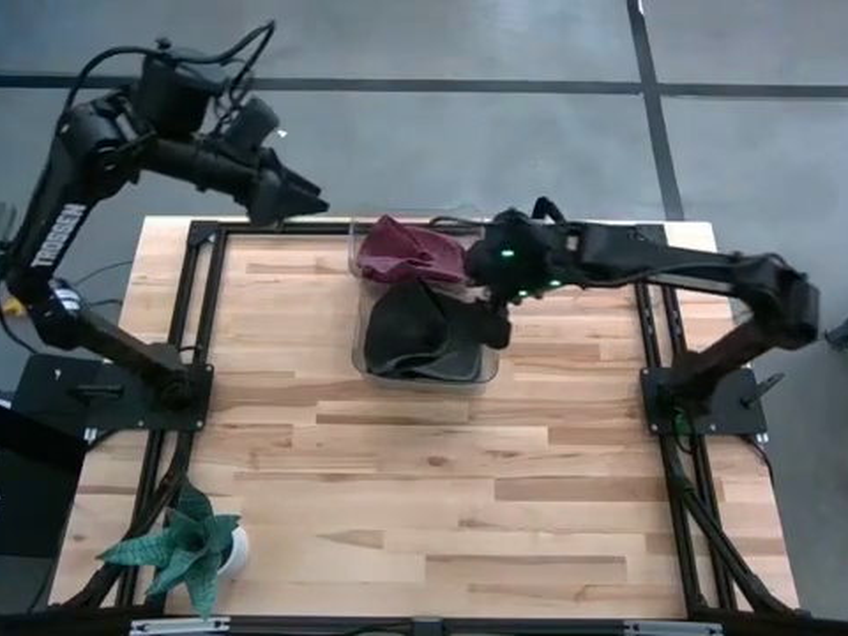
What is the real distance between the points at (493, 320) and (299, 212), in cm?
30.6
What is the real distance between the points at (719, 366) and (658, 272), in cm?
25.9
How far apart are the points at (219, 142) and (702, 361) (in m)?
0.756
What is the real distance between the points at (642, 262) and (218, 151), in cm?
50.2
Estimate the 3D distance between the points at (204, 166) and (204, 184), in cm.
2.1
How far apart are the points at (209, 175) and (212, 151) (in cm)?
2.7
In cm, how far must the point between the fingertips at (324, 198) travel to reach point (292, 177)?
4.7
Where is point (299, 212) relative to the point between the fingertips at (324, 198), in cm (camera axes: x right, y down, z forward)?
-2.2, 2.5, -4.1
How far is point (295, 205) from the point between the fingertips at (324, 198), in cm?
5.6
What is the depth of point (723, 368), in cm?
83.6
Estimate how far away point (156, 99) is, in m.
0.544
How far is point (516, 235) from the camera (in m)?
0.688
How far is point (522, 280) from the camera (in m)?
0.767
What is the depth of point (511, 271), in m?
0.781
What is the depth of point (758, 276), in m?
0.646
